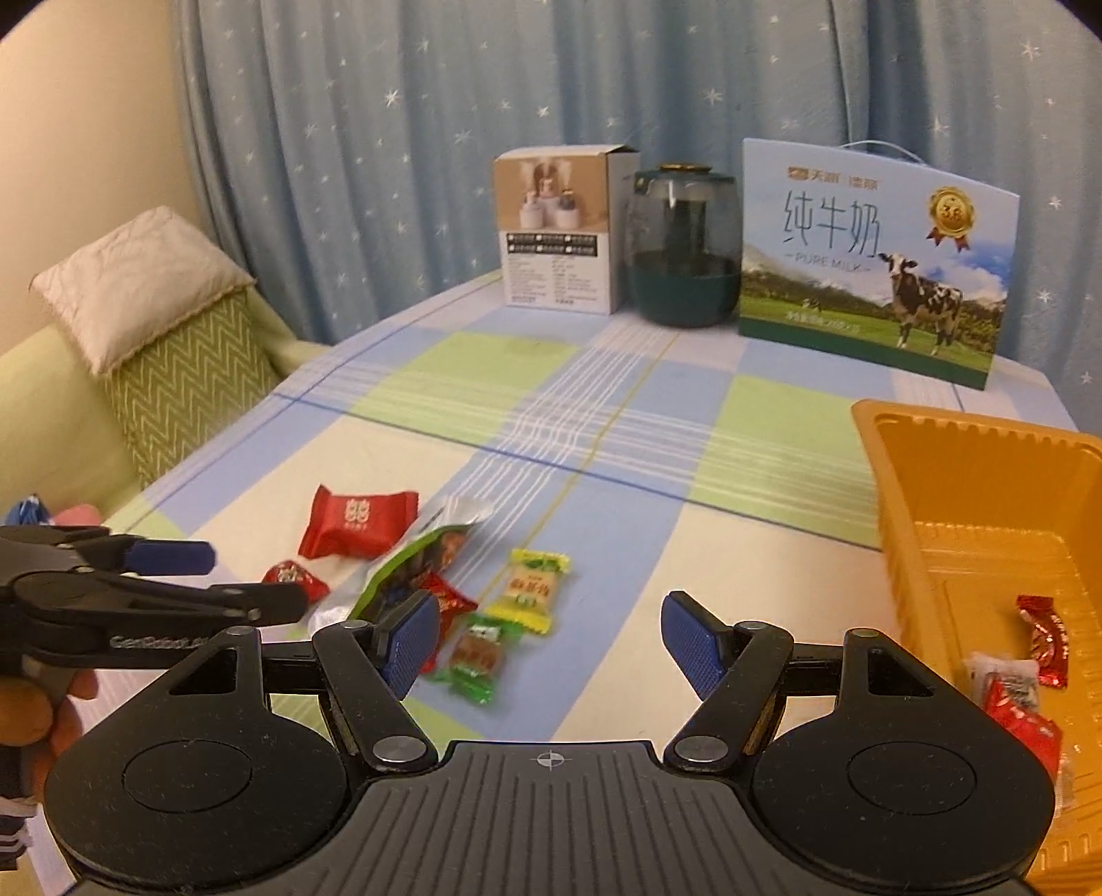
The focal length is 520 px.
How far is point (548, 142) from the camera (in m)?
0.663
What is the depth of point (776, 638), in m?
0.086
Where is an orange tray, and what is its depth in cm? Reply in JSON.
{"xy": [989, 508], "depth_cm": 23.6}
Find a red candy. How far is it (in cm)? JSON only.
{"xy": [365, 527], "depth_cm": 27.8}
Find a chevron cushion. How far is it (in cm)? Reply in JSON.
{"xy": [193, 380], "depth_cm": 88.9}
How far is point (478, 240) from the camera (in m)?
0.850
